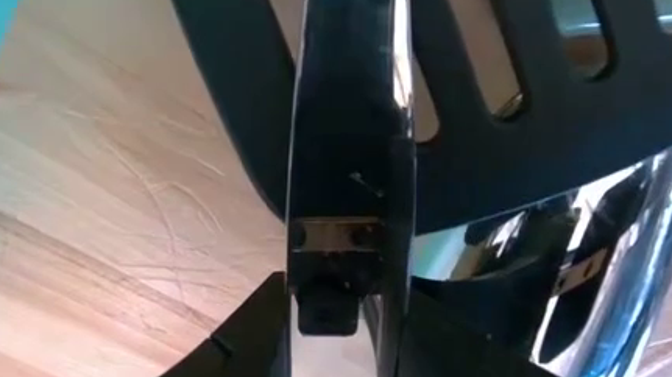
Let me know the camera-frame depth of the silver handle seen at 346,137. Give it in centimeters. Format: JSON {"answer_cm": 8.0}
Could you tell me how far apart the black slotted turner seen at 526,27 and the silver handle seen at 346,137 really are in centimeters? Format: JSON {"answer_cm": 3.0}
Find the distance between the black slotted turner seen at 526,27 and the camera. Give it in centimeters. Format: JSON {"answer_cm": 7.6}
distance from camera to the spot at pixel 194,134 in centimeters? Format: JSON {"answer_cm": 10.4}
